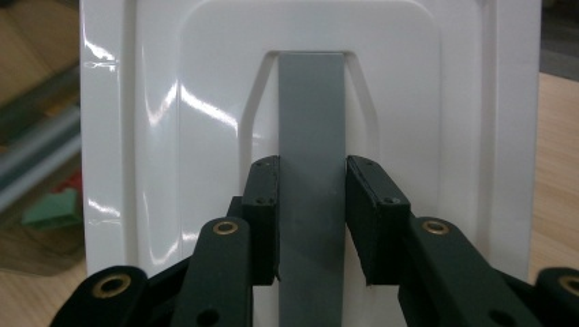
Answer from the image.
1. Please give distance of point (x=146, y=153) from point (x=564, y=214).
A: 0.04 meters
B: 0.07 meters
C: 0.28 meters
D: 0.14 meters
C
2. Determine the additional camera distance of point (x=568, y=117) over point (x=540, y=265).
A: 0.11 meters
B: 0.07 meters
B
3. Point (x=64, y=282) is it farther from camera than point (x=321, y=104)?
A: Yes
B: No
A
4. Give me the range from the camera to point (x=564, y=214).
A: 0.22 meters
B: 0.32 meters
A
